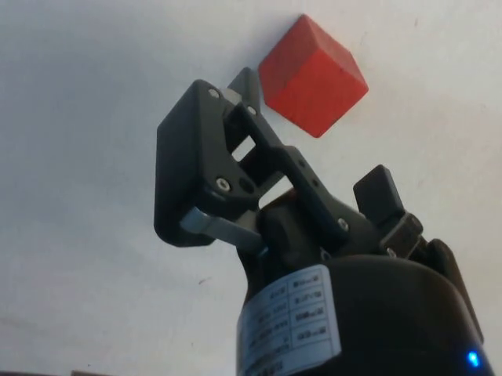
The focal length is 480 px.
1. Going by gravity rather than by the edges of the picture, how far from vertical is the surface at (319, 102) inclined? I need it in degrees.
86
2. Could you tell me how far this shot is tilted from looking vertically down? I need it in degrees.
41
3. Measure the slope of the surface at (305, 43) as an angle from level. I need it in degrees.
89
